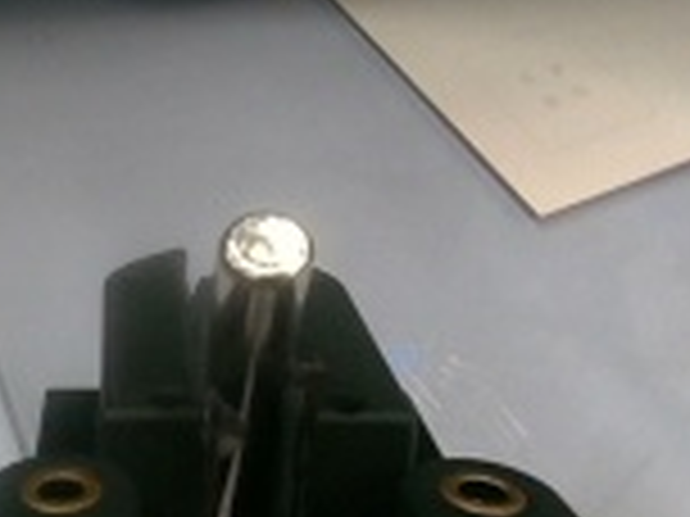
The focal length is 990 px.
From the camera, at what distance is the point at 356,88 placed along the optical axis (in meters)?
0.182

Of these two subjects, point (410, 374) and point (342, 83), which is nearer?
point (410, 374)

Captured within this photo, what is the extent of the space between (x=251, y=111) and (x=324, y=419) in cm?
10.5

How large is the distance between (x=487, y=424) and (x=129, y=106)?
0.265 feet

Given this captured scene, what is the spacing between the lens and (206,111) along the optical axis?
17.2cm

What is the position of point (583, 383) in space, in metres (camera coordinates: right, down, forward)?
(0.032, 0.018, 0.148)

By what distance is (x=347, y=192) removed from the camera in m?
0.165

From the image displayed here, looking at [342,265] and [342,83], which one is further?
[342,83]

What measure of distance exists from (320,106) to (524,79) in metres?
0.037

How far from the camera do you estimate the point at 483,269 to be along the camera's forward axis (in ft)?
0.521

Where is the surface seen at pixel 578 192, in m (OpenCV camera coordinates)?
(0.036, -0.010, 0.171)

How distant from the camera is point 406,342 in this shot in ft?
0.484

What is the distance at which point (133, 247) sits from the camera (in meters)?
0.151

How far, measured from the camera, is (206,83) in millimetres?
177

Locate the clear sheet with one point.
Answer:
[133,133]

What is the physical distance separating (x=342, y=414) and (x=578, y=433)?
0.235 feet

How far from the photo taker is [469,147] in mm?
176
